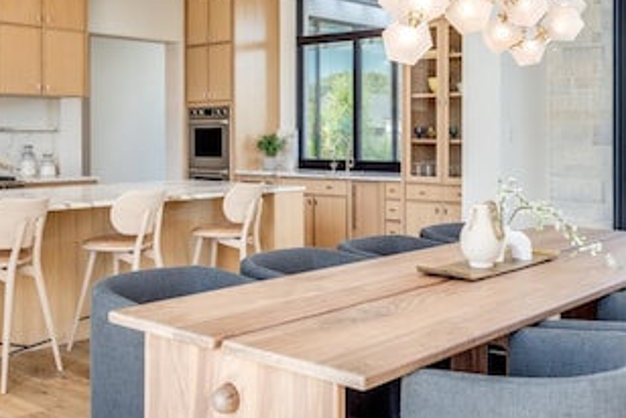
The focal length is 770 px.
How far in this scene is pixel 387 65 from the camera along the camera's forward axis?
288 inches

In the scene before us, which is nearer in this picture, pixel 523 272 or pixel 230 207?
pixel 523 272

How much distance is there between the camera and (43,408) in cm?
361

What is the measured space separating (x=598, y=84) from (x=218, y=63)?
382cm

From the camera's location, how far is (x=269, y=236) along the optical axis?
18.2 ft

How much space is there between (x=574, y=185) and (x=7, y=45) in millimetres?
4798

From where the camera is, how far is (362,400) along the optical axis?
3.44m

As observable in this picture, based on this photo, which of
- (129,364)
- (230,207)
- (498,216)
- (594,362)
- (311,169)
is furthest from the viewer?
(311,169)

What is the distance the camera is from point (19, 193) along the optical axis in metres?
5.01

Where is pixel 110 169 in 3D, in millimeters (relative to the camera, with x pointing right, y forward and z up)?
(-2330, 9128, 477)

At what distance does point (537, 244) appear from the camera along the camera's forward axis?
357 cm

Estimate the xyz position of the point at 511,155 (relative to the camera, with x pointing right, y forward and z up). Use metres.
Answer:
(1.44, 5.51, 0.39)

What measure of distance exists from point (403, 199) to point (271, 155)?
6.16 ft

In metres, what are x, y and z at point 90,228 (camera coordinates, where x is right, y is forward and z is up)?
(-1.31, 4.70, -0.10)

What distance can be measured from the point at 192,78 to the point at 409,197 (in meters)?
3.05

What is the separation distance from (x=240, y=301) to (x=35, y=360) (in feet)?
7.79

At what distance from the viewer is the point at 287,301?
2.41 meters

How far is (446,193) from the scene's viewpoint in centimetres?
603

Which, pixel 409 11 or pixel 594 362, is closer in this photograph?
pixel 594 362

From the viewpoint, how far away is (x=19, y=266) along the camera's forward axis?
13.6 ft

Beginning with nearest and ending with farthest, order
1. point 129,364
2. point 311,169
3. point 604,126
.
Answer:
1. point 129,364
2. point 604,126
3. point 311,169

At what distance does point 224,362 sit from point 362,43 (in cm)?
584

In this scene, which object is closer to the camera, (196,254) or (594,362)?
(594,362)
